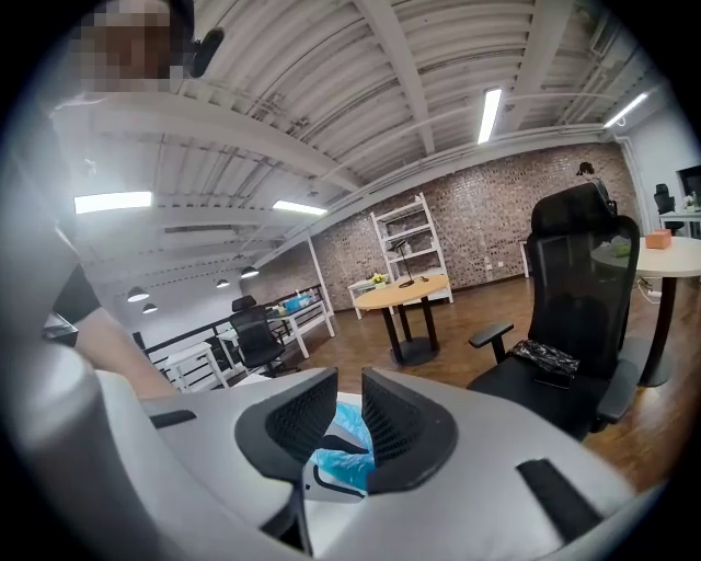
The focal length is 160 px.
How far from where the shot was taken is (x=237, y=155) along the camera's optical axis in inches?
61.02

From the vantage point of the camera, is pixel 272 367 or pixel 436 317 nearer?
pixel 272 367

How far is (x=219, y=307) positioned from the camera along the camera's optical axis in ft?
17.446

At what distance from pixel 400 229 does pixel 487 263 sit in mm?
1928

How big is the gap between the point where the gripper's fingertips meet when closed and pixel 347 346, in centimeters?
248.1

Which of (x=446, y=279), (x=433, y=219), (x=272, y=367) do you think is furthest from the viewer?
(x=433, y=219)

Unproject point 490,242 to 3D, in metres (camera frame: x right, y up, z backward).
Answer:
(2.653, 0.806, -2.606)

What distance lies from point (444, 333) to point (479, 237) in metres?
2.183

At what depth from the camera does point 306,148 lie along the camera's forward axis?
1846 millimetres

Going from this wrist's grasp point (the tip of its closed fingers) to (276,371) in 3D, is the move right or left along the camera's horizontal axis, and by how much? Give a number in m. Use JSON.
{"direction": "left", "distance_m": 0.999}

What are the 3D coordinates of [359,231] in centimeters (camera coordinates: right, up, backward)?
(17.3, 127.0, -388.5)

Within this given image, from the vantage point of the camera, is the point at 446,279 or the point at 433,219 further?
the point at 433,219

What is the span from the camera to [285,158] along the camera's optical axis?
1660 millimetres

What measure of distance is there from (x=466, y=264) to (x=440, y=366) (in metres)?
2.440

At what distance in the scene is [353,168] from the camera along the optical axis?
2831 mm

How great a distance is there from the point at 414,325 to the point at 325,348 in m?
1.440

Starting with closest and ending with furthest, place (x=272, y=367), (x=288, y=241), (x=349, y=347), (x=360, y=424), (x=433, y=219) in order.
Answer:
(x=360, y=424) < (x=272, y=367) < (x=349, y=347) < (x=433, y=219) < (x=288, y=241)

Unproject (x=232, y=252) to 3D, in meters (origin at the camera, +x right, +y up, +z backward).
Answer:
(-3.446, 0.917, -4.112)

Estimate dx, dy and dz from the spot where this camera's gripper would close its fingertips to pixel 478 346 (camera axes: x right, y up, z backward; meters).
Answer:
(0.531, -0.208, -0.464)

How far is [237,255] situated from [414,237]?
4.913 meters

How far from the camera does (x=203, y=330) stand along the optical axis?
2096 millimetres

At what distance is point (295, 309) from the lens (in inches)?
104.17

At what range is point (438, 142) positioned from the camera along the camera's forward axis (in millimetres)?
2328

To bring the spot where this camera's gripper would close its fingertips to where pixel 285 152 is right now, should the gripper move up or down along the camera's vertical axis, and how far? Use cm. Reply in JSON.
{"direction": "up", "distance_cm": 160.6}

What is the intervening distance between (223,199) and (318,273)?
2892mm

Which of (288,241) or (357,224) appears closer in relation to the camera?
(357,224)

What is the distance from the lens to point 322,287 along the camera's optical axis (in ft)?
15.302
